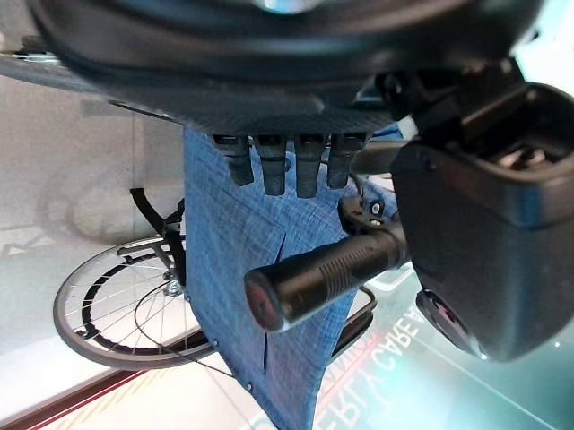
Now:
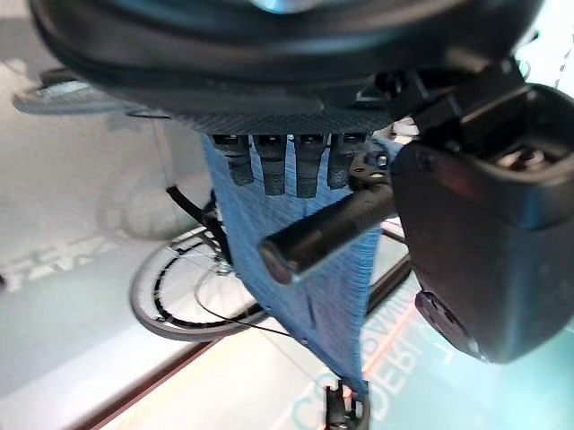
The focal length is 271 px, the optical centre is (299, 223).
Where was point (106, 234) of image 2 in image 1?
[47, 226]
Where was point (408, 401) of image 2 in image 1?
out of view
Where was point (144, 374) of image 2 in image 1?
[53, 395]
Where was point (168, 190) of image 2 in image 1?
[131, 190]
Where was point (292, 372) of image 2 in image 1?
[228, 413]
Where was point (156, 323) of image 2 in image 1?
[77, 338]
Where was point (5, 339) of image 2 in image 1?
out of view
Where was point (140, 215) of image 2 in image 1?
[93, 212]
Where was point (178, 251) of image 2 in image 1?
[125, 258]
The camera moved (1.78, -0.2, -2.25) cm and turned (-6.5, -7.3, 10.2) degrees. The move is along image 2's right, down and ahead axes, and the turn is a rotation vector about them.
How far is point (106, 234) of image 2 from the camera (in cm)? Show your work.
In image 1: (47, 226)
Lens distortion: small
Without the rotation = (47, 226) rotated by (6.5, 7.3, -10.2) degrees = (107, 234)
Parallax in x = 107 - 106 = 1 px, too small to triangulate
Depth ≈ 78.7 cm
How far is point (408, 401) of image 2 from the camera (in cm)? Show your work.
In image 1: out of view, so can't triangulate
Depth ≈ 106.9 cm
